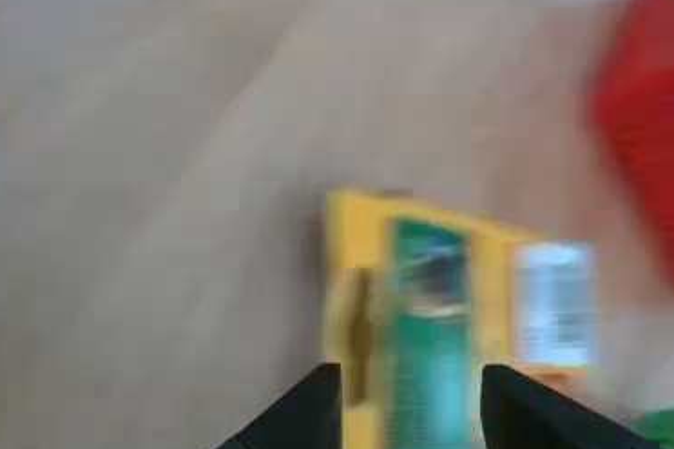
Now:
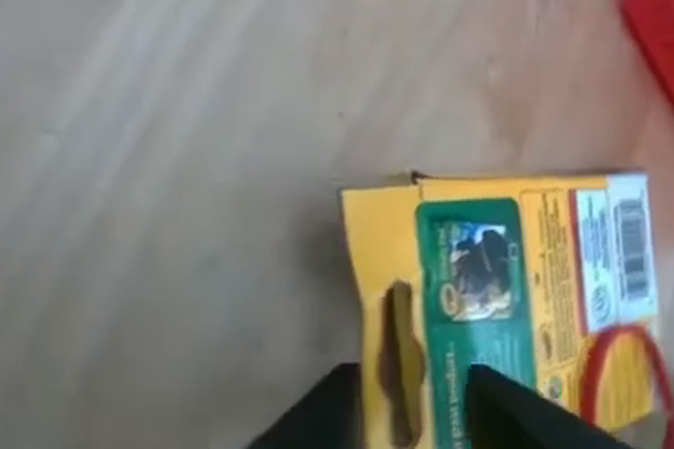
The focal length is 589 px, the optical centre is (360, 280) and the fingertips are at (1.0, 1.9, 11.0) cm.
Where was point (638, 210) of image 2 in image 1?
[575, 275]
